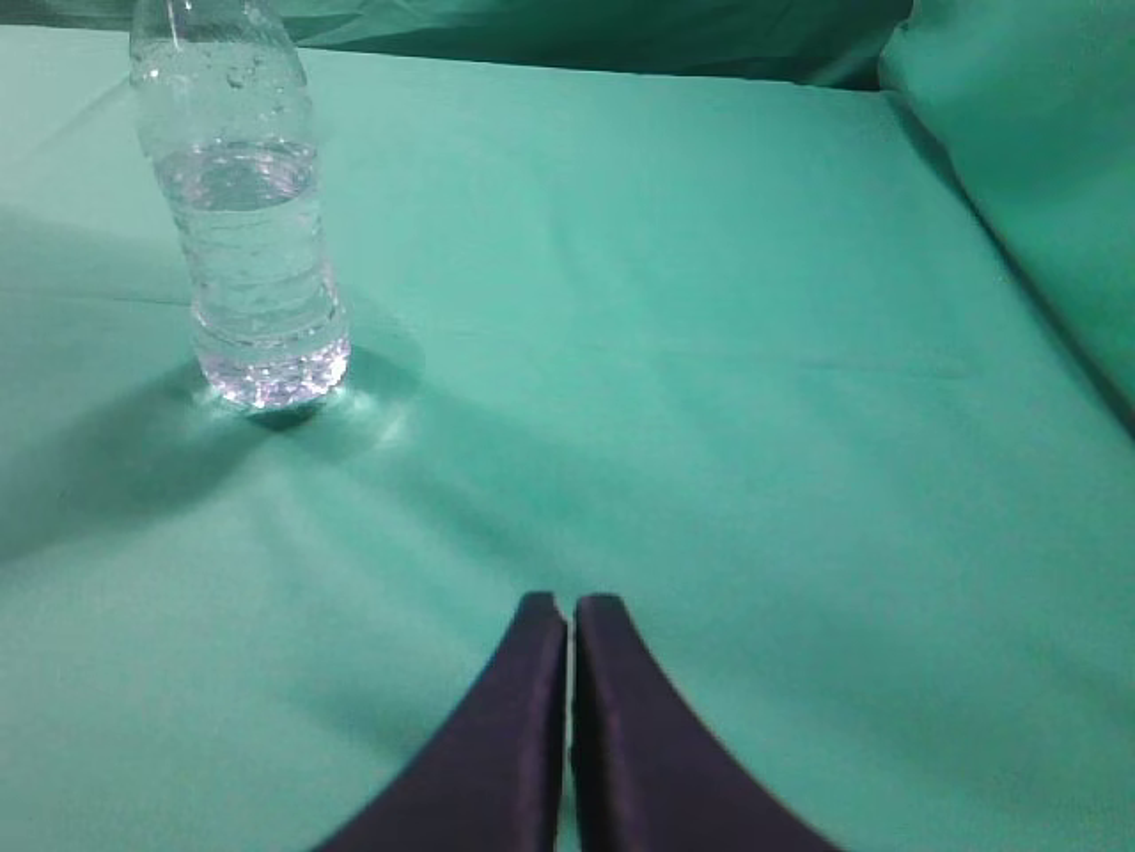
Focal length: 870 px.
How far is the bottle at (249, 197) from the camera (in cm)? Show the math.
Physical size: about 4.8 cm
Endpoints: (173, 210), (318, 186)
Size in the image = sqrt((318 - 173)^2 + (210 - 186)^2) = 147 px
Distance from the camera = focal length * physical size / size in the image = 870 * 4.8 / 147 = 28.4 cm
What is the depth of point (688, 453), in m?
0.348
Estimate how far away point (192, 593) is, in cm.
29.0
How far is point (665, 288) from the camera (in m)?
0.442
